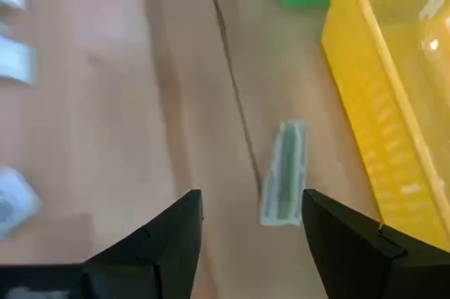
the yellow bin located at (410, 114) along-axis offset from fingertips (cm) = 1.7
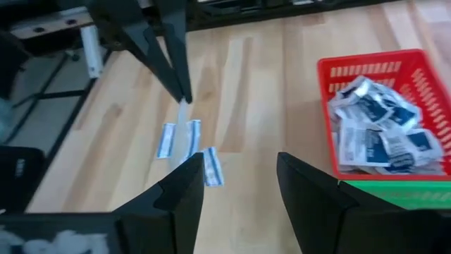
the red bin located at (384, 112) along-axis offset from fingertips (cm) = 12.2
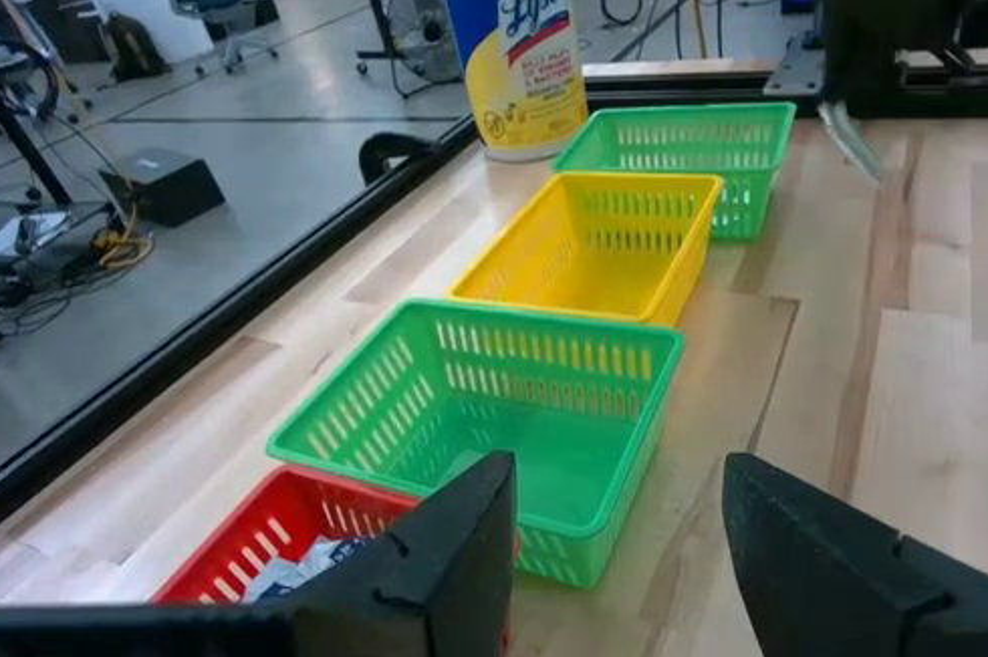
the red plastic bin located at (265, 553) along-axis offset from fingertips (cm) = 11.4
